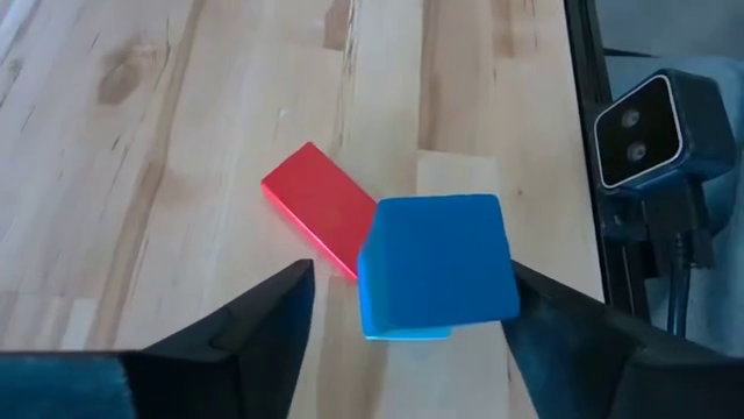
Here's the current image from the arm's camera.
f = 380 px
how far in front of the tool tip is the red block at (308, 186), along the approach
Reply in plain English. Around 0.066 metres forward.
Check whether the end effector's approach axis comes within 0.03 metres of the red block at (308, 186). no
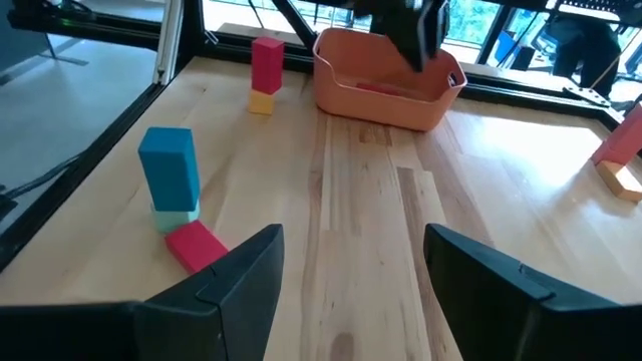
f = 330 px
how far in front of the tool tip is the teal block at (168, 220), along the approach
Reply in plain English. Around 0.141 metres forward.
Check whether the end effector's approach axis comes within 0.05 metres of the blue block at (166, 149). no
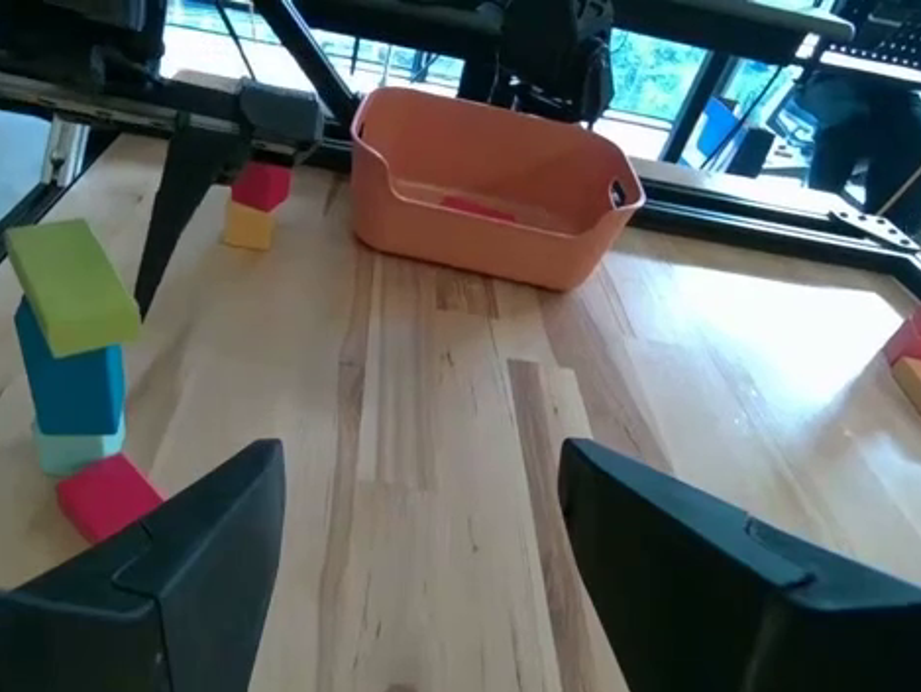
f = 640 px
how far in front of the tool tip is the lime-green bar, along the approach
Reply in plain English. Around 0.106 metres forward.
